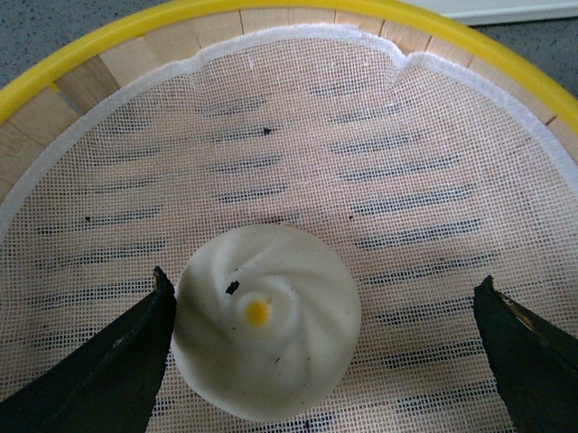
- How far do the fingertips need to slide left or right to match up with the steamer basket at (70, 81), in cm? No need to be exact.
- Left: 8 cm.
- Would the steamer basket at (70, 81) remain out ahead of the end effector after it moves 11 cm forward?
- Nope.
